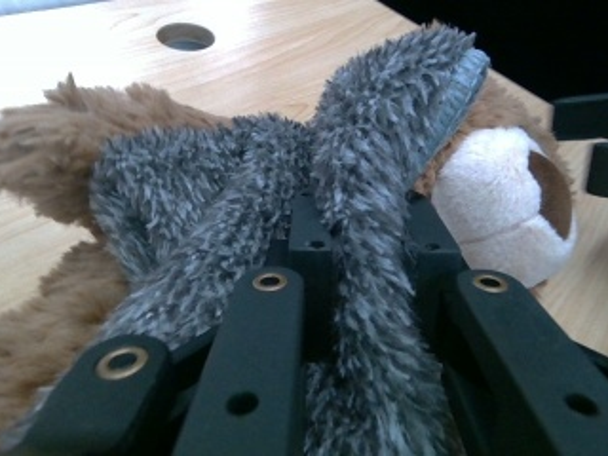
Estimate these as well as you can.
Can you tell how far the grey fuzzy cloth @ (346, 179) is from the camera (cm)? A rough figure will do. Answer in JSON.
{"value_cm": 10}

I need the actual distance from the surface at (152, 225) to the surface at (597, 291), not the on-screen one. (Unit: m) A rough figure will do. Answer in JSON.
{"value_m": 0.27}

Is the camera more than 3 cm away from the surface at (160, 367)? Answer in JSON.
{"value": true}

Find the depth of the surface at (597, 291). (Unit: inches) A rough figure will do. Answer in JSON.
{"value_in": 10}

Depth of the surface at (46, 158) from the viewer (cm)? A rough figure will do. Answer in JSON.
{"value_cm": 14}

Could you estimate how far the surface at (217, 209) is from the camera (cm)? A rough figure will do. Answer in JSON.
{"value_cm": 11}

